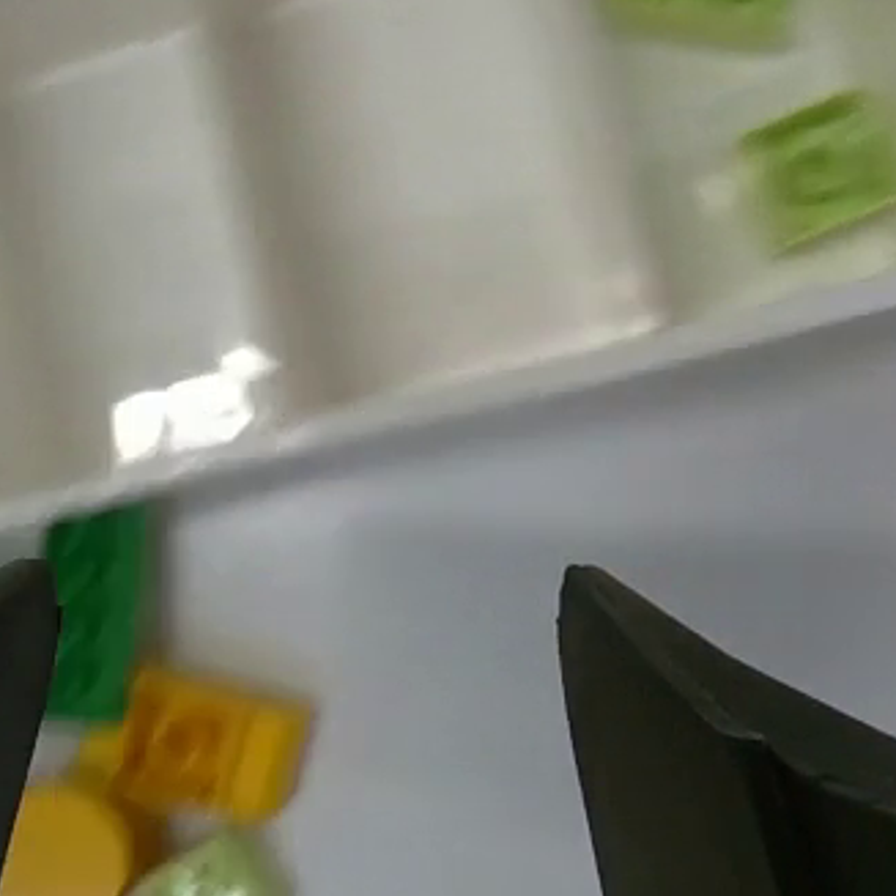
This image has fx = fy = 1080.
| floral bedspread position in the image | Floral bedspread not found |
| white tray in frame | Yes |
